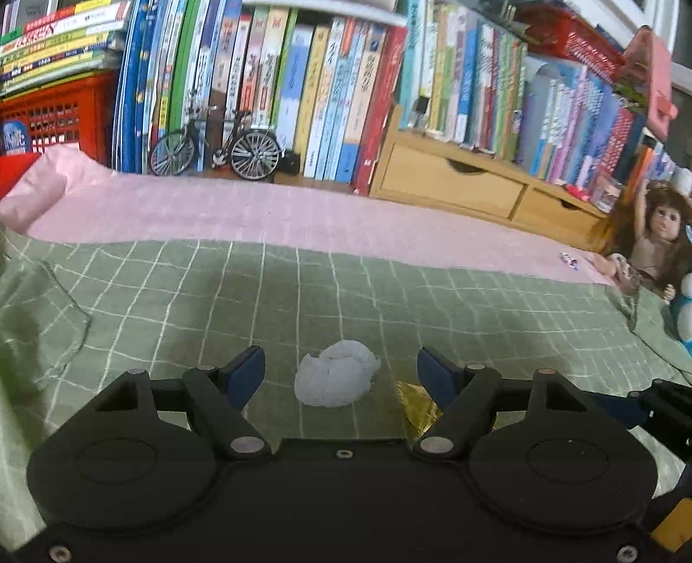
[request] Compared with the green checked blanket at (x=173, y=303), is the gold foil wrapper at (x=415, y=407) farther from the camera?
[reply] no
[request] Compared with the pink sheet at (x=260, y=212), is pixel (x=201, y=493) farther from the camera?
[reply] no
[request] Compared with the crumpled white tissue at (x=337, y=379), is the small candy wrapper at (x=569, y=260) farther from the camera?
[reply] yes
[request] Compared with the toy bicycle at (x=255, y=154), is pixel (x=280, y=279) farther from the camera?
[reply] no
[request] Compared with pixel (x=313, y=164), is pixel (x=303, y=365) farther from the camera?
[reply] no
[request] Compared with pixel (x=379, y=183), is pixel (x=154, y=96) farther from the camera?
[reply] no
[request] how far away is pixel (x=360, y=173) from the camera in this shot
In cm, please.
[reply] about 41.9 centimetres
